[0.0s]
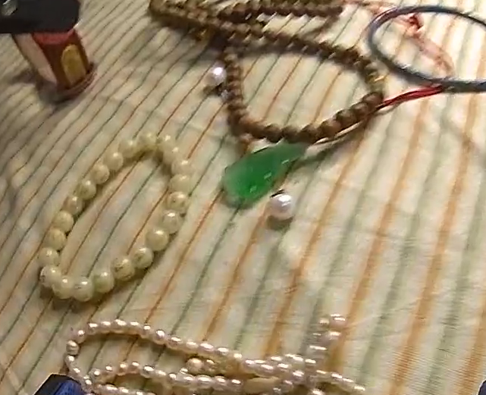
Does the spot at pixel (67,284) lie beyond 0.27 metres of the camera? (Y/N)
N
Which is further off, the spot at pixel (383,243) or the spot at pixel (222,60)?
the spot at pixel (222,60)
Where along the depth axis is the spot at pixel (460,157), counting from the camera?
around 0.148 metres
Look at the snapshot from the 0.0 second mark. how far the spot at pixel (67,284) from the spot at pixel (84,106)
around 0.091 metres
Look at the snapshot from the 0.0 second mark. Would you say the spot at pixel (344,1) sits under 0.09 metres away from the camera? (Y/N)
N
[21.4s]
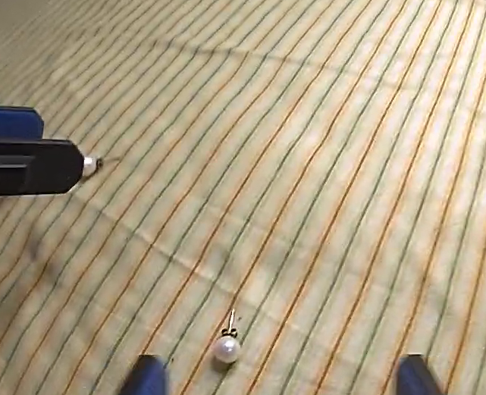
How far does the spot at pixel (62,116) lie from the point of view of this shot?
around 0.216 metres
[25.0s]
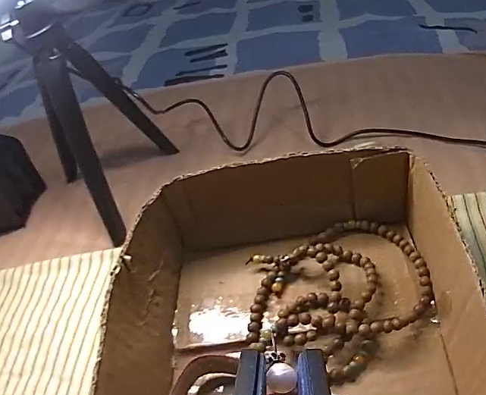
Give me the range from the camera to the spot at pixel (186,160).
around 0.422 metres
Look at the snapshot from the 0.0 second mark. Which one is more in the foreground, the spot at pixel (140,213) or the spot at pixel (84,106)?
the spot at pixel (140,213)
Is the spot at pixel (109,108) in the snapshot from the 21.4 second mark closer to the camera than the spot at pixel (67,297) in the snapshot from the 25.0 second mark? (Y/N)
Y
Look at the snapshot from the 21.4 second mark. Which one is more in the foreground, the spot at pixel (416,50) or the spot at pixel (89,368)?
the spot at pixel (89,368)
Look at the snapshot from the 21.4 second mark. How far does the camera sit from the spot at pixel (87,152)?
around 0.198 metres
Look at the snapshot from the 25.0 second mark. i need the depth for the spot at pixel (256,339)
around 0.248 metres
